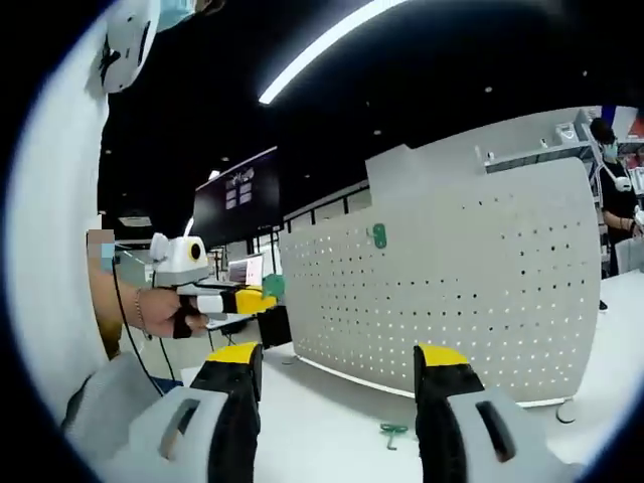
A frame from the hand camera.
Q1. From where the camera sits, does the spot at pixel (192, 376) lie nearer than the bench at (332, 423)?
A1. no

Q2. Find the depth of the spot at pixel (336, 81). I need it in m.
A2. 1.838 metres

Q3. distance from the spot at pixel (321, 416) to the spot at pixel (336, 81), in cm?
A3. 264.8 centimetres

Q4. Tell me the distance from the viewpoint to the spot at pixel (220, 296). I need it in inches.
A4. 8.7 inches

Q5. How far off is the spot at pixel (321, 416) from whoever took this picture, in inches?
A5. 11.7 inches

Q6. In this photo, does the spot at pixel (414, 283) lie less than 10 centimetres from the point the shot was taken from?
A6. no

